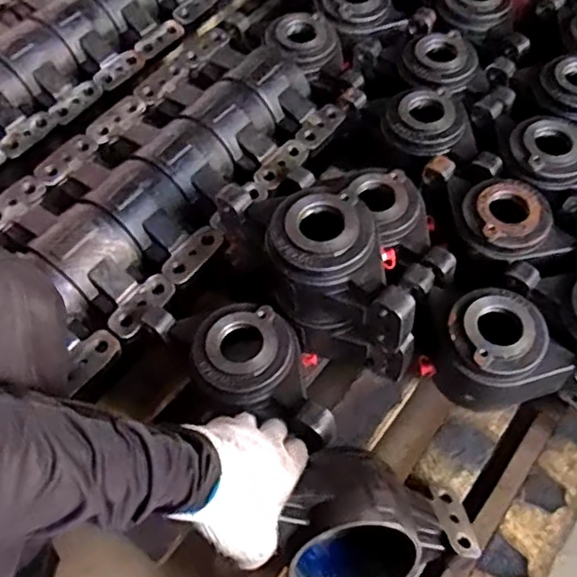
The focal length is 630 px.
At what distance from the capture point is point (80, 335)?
66.9 cm

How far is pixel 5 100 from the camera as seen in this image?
2.799 ft

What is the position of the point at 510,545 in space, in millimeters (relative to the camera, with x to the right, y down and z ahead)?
(212, 245, 592)

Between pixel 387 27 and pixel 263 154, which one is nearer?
pixel 263 154

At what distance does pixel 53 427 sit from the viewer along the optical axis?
0.349 metres

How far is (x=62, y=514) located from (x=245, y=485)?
0.131 m

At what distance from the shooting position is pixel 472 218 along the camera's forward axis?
688mm

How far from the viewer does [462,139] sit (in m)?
0.779

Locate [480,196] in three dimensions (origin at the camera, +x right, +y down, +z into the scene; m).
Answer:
(0.214, -0.101, 0.692)

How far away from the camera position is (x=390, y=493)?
521mm

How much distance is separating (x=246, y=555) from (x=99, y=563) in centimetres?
33.8

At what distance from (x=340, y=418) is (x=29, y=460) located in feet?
1.297

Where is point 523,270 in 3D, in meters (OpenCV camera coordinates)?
(0.249, -0.019, 0.659)

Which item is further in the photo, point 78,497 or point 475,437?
point 475,437

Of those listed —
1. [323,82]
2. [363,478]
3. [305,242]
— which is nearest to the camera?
[363,478]

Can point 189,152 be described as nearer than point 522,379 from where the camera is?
No

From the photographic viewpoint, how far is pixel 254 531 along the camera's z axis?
0.445 metres

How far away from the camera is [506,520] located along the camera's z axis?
60.3 cm

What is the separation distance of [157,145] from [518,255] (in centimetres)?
43.6

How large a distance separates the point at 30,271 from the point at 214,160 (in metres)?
0.395

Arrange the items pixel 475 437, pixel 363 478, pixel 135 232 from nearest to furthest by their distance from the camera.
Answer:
pixel 363 478, pixel 475 437, pixel 135 232

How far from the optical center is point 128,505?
380 mm
